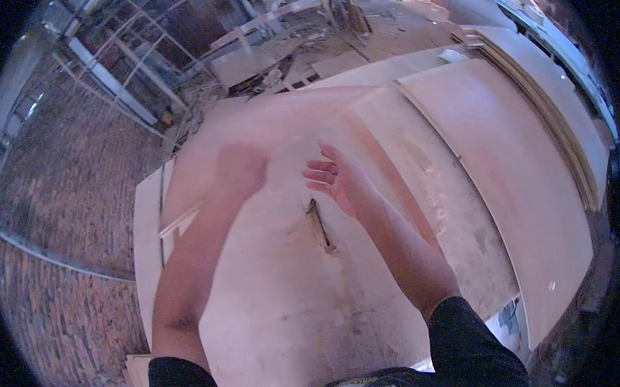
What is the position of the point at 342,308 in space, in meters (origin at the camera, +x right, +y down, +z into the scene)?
(0.096, 0.328, 0.534)

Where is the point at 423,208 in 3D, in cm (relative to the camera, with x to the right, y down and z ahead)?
(35.7, 4.8, 59.0)

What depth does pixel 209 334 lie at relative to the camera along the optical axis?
1.894ft

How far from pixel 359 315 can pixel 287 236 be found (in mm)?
331

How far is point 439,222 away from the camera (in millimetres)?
561

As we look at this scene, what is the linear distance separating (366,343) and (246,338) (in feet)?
1.258

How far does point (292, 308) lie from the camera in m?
0.565

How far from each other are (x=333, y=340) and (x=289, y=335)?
13.4 centimetres

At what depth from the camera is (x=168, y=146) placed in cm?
217.6

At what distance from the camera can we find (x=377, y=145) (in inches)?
28.48

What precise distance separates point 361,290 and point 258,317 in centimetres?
33.6

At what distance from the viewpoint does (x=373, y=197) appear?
0.333m

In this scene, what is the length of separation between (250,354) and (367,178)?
0.652m

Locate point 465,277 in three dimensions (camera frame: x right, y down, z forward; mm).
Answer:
(466, 251, 465)

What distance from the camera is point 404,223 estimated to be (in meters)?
0.315

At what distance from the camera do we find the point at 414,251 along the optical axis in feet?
1.002

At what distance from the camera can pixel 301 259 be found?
61.5cm
